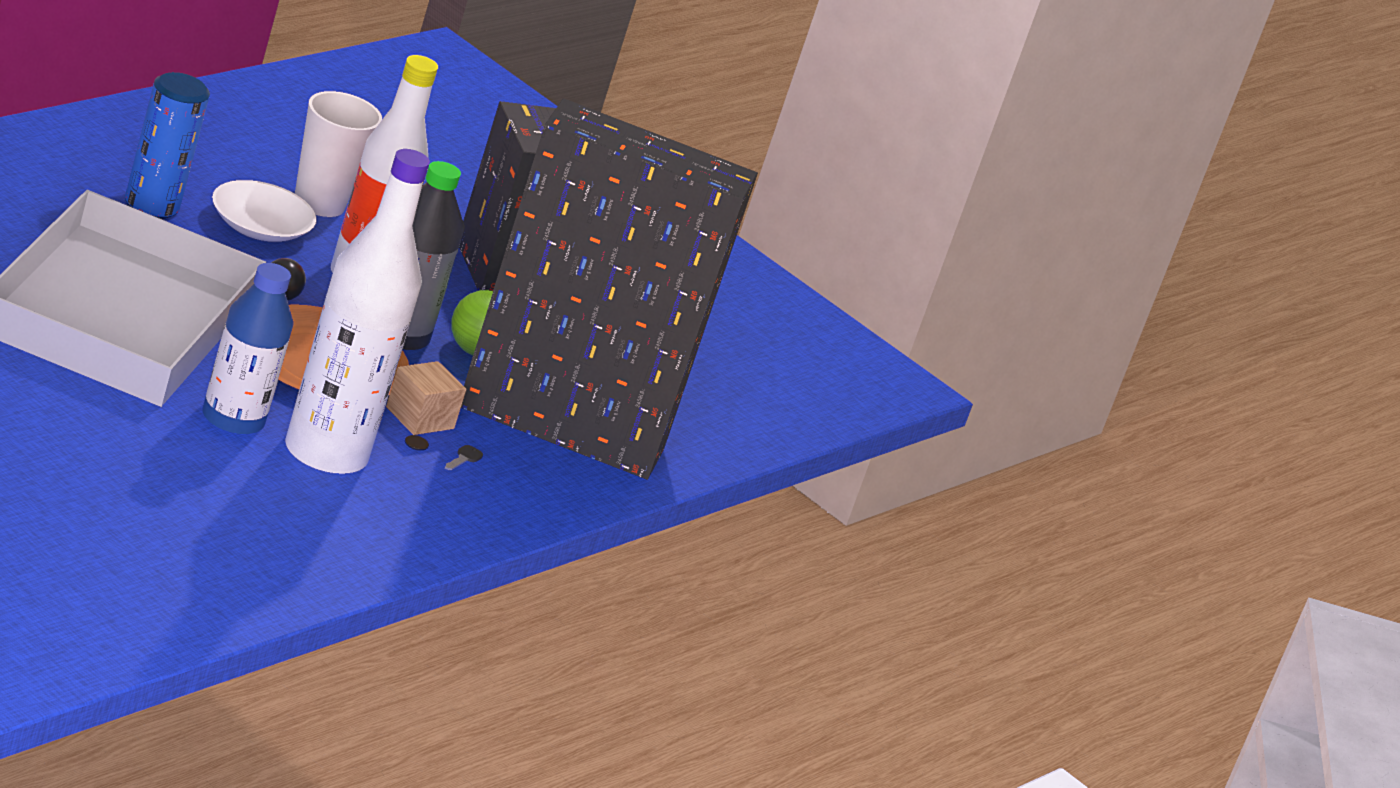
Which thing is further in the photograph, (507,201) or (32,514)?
(507,201)

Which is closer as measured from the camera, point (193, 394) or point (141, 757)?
point (193, 394)

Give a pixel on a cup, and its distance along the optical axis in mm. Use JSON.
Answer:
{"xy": [333, 149], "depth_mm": 4039}

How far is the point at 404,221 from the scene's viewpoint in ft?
11.810

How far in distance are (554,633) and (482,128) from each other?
1089mm

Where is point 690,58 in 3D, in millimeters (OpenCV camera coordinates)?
(-15, -540, 6794)

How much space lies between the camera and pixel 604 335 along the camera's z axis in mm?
3788

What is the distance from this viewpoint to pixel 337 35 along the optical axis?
649.7 cm

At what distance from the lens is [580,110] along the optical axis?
3.751 m

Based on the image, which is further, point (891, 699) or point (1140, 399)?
point (1140, 399)

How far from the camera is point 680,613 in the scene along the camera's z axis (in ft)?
17.680

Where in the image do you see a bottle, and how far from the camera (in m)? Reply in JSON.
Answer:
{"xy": [361, 331], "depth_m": 3.626}

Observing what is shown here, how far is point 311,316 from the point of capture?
3.894m

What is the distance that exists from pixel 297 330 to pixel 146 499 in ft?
1.139

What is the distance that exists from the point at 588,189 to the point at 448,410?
24.5 centimetres

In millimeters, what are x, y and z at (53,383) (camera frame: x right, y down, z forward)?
(-566, -9, 3690)

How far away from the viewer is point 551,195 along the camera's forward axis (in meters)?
3.739

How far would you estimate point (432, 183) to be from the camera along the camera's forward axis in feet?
12.626

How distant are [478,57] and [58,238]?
731 mm
